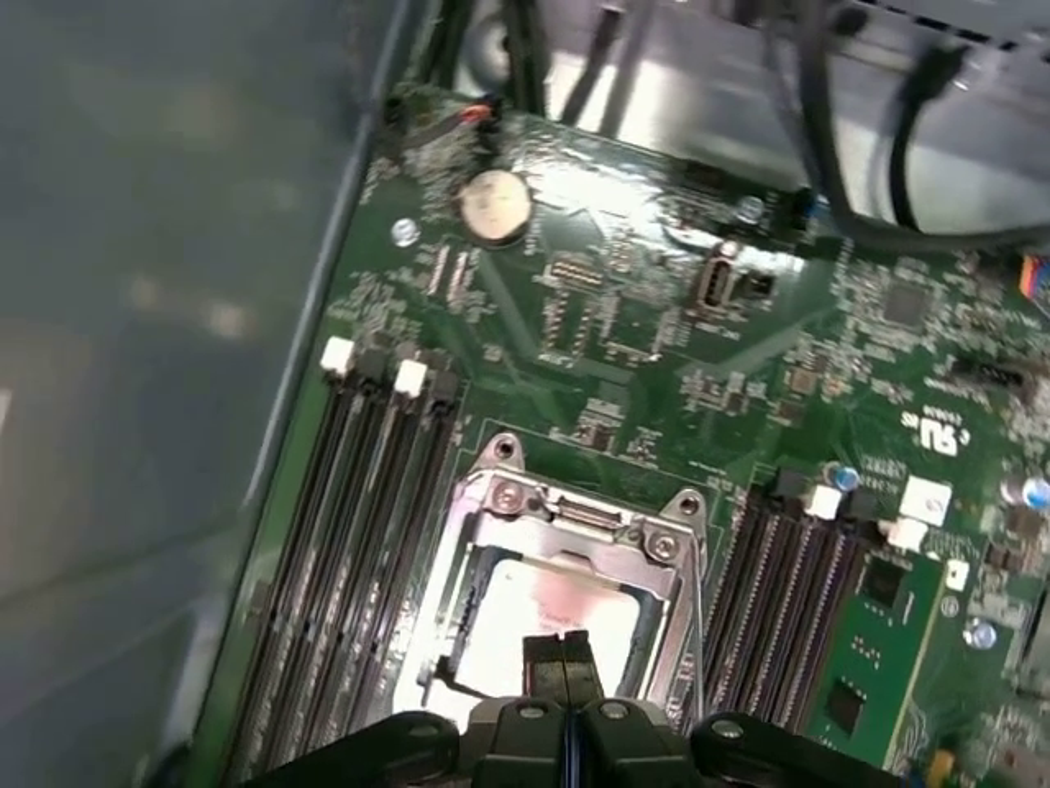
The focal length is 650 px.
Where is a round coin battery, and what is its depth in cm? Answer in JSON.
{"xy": [494, 201], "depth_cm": 18.4}
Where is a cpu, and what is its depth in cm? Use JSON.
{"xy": [534, 600], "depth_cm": 18.2}
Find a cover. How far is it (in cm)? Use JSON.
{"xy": [566, 517], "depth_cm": 18.4}
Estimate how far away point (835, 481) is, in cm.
18.3
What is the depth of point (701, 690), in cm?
18.7
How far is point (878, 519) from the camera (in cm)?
18.1
